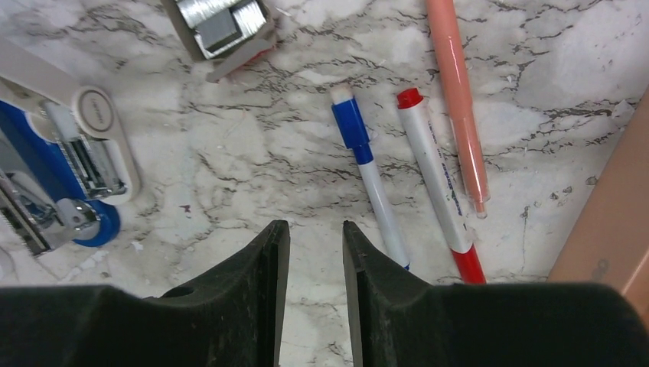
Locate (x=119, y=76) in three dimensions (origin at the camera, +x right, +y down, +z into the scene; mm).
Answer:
(-108, -57, 172)

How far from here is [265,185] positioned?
188 millimetres

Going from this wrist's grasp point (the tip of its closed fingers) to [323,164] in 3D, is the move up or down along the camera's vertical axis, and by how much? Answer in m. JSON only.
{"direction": "up", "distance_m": 0.030}

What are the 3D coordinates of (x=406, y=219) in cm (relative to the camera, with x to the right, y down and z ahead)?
(4.5, 1.9, 18.9)

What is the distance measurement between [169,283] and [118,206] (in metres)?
0.06

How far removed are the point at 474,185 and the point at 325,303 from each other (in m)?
0.12

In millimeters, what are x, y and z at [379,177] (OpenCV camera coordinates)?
(29, -5, 180)

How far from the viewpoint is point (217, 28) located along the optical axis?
0.15 meters

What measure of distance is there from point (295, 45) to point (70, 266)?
0.21 m

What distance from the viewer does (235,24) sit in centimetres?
15.0

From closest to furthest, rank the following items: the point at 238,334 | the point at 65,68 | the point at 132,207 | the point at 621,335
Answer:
the point at 621,335
the point at 238,334
the point at 65,68
the point at 132,207

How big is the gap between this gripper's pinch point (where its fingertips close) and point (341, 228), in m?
0.05

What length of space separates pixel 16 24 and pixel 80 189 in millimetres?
88

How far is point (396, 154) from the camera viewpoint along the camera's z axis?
0.18m

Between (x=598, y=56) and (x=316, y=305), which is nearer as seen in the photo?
(x=598, y=56)

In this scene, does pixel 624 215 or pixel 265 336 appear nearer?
pixel 265 336

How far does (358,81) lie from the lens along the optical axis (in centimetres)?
16.3

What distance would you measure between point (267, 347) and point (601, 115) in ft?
0.60

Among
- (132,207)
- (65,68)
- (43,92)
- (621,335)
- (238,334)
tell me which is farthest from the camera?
(132,207)

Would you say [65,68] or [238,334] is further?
[65,68]

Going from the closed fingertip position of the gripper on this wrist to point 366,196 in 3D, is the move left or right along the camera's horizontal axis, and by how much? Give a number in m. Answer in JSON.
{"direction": "right", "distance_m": 0.028}

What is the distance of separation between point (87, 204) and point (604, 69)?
28.0 cm

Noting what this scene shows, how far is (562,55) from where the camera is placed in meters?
0.15

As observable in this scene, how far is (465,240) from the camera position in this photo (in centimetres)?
17.9

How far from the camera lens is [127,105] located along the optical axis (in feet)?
0.58

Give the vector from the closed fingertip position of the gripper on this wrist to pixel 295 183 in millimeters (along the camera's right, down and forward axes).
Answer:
(-12, -20, 37)

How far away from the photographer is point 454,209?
0.17 metres
